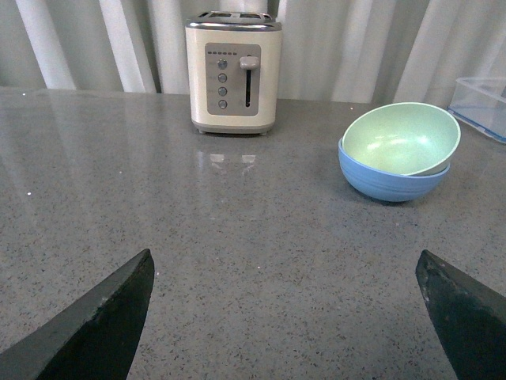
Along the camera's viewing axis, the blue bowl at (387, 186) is 14.8 in out.
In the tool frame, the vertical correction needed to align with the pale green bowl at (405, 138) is 3.3 in down.
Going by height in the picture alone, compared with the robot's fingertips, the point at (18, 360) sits lower.
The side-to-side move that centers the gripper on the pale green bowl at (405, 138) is 8.1 in to the right.
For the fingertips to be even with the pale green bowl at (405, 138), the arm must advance 13.5 in.
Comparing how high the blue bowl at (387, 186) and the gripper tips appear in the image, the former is higher.
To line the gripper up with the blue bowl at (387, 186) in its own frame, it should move 6.0 in to the right and 4.3 in down.
